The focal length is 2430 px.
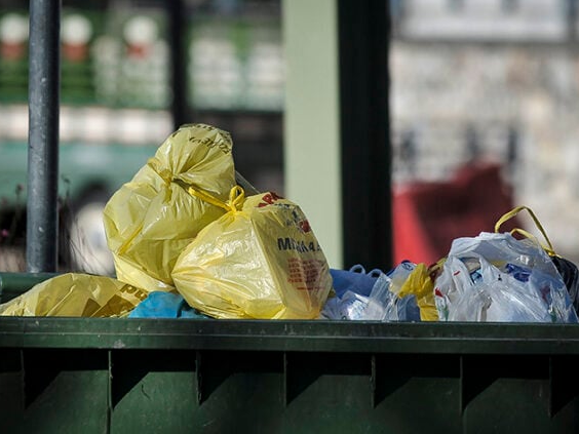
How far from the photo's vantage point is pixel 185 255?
664 cm

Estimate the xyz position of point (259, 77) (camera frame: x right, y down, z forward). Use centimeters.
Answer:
(-49, -227, 3962)

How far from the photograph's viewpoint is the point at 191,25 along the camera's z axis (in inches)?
1580

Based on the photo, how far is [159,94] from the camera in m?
36.2

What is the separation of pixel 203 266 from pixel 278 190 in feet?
110

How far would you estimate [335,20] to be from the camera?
42.8ft

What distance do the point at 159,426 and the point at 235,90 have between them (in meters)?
33.6

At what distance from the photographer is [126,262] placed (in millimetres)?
6842

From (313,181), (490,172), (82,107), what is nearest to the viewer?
(313,181)

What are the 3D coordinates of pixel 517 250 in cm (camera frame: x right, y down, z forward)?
(63, 9, 666)

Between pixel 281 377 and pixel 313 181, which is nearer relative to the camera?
pixel 281 377

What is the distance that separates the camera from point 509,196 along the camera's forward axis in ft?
80.9

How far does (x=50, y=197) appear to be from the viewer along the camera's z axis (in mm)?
8137

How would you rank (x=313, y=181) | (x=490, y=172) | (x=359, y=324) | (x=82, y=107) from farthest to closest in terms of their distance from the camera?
(x=82, y=107)
(x=490, y=172)
(x=313, y=181)
(x=359, y=324)

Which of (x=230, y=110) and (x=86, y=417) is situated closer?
(x=86, y=417)

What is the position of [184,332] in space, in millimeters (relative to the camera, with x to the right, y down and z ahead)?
(-249, 275, 5757)

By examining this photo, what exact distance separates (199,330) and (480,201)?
1771cm

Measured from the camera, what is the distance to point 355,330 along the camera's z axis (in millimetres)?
5689

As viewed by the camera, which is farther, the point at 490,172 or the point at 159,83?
the point at 159,83

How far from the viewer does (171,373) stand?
19.2 ft

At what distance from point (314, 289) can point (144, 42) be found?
101 feet

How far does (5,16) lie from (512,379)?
30575mm

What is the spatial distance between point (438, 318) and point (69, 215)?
189 inches
